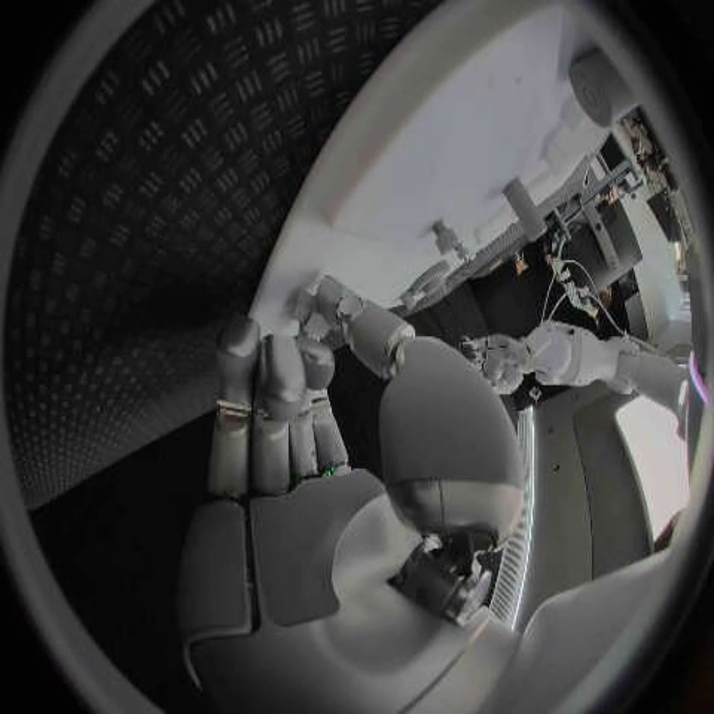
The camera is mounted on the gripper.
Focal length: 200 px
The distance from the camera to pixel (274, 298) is 10.1 cm.
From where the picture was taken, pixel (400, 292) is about 26.2 cm away.
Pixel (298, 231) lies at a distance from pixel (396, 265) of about 11.3 cm.
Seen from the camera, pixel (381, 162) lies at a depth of 4.7 cm.
